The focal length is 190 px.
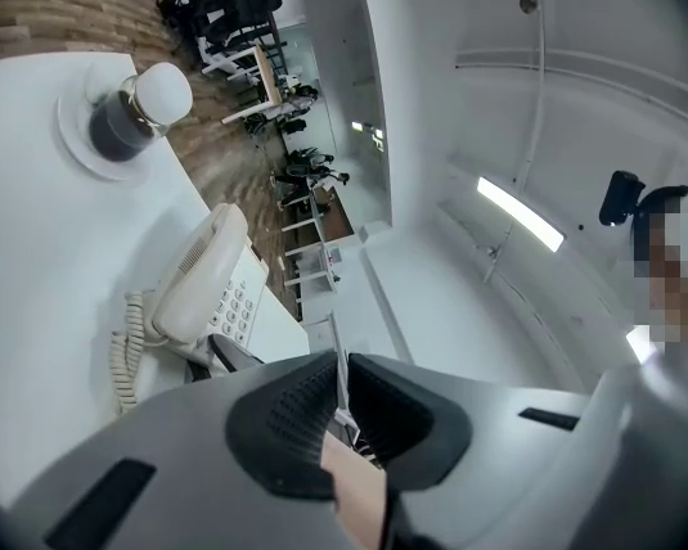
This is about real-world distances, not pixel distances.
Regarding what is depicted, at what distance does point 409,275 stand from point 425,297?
0.448 meters

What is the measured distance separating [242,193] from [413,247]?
2.785 m

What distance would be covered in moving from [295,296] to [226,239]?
295.2 cm

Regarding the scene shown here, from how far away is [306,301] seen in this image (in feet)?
10.214

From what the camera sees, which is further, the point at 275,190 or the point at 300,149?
the point at 300,149

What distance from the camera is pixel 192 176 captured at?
1.165 meters

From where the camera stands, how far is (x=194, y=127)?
118.7cm

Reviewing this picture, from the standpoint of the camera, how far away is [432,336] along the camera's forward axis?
2.318 metres

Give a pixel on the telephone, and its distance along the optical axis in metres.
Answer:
[196,292], 0.155 metres

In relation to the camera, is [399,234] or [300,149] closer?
[399,234]

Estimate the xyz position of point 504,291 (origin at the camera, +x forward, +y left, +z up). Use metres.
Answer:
(2.200, -2.179, -0.253)

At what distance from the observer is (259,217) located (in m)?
2.443

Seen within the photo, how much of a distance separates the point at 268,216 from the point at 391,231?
2208 millimetres

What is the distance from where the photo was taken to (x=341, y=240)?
3.634 metres

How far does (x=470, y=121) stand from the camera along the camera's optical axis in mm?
1985

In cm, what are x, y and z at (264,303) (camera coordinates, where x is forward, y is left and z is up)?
(47.5, 20.4, -7.6)

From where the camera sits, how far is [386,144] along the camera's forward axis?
7.989 feet

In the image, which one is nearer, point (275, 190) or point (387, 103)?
point (387, 103)
